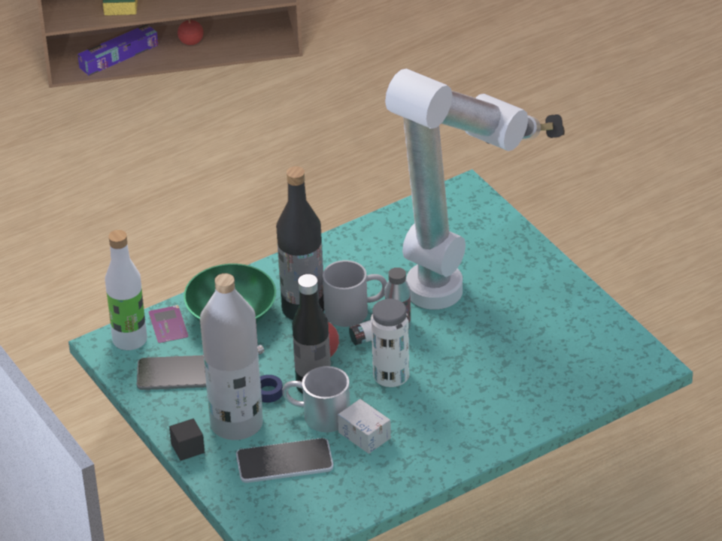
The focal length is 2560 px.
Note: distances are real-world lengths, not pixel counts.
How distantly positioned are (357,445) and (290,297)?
1.099 feet

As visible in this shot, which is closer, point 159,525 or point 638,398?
point 638,398

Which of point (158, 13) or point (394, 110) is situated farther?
point (158, 13)

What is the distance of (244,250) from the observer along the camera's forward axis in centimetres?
550.4

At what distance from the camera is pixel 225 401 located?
13.601 feet

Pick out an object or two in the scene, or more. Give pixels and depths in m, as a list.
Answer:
- mug (322, 397): 4.160 m
- phone (171, 373): 4.315 m

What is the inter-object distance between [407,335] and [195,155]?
1.635 metres

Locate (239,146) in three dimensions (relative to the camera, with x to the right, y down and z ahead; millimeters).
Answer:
(-274, -279, 5777)

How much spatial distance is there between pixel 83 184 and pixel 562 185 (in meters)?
1.064

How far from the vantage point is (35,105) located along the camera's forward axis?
19.406 ft

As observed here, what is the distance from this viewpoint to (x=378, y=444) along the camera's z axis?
13.698ft

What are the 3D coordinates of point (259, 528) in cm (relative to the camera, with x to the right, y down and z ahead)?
(-16.0, 40.9, 404.9)

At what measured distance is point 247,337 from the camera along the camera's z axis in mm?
4069

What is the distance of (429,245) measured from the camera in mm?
4352

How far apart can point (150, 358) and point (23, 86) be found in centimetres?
178.1

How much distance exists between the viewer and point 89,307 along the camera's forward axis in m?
5.378

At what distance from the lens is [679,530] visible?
15.914ft

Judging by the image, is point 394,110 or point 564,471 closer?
point 394,110
